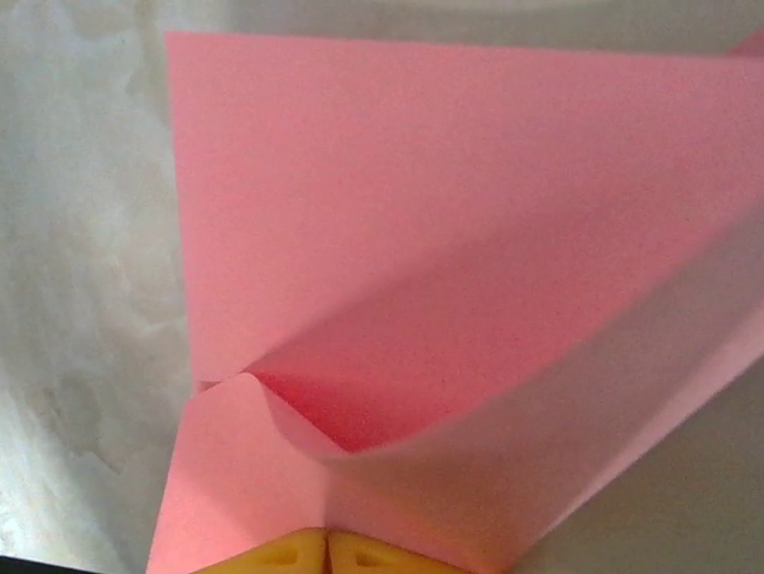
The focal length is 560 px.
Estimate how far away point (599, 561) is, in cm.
6.1
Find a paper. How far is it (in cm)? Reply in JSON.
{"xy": [479, 267], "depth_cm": 6.1}
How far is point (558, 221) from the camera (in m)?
0.06
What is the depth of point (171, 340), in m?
0.11
